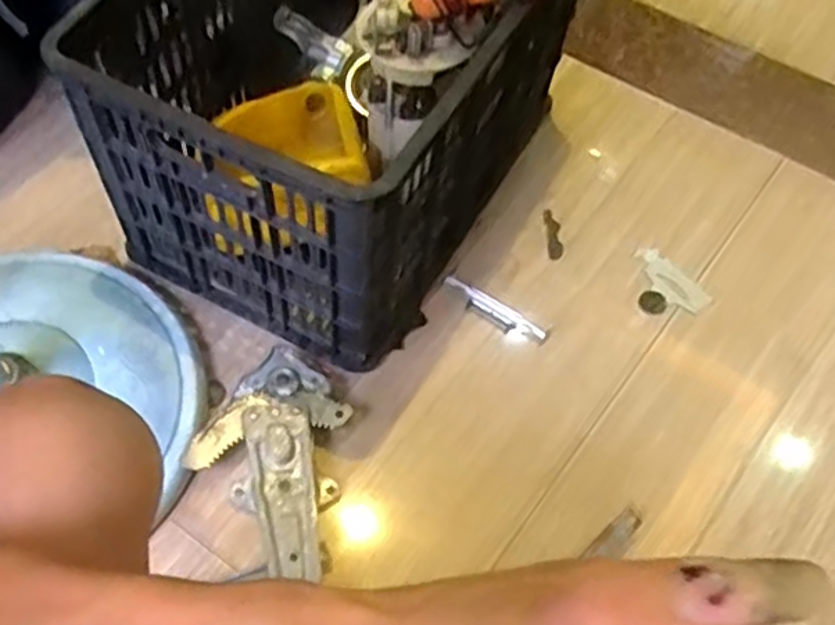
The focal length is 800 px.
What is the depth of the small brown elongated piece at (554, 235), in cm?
94.2
